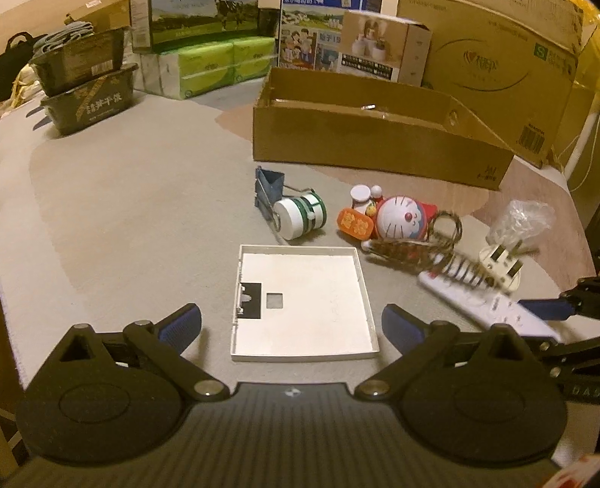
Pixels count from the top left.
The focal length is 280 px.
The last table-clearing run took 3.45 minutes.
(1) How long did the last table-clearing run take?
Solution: 3.45 minutes
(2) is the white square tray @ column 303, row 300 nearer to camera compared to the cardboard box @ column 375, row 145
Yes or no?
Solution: yes
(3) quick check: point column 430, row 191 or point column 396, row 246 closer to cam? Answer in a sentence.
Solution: Looking at point column 430, row 191 and point column 396, row 246, what sits nearer the lens is point column 396, row 246.
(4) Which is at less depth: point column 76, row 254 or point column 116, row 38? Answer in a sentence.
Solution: From the camera's viewpoint, the closer of point column 76, row 254 and point column 116, row 38 is point column 76, row 254.
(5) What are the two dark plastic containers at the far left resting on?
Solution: They are stacked one on the other on the table.
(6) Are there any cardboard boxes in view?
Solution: Yes, there are cardboard boxes at the back of the table.
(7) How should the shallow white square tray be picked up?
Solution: Grip it gently by two opposite sides and keep it level so its thin walls don't bend.
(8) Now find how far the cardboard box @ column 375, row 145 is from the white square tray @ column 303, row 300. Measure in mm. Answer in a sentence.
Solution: As the crow flies, the white square tray @ column 303, row 300 to the cardboard box @ column 375, row 145 is 193 millimeters.
